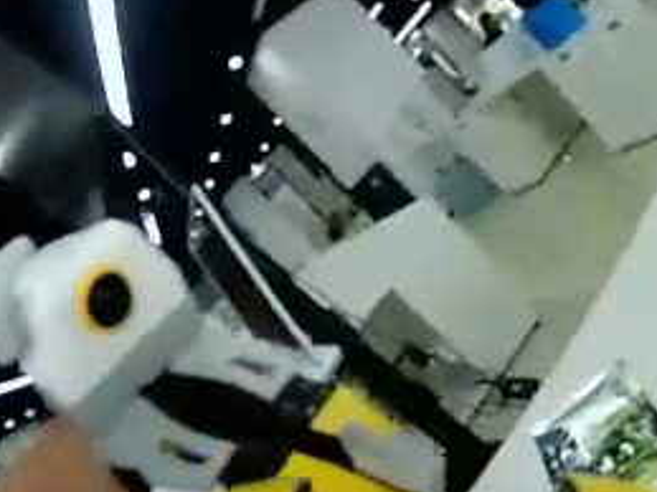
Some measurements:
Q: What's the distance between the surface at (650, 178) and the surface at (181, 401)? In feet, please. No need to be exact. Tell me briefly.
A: Around 9 ft.
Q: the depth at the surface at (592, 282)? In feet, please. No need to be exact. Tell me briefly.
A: 7 ft.
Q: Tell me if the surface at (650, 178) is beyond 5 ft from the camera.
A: yep
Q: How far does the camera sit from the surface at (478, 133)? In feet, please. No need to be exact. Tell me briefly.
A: 12 ft from the camera.
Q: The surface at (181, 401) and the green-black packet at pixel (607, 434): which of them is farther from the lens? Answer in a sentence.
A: The green-black packet at pixel (607, 434) sits farther back.
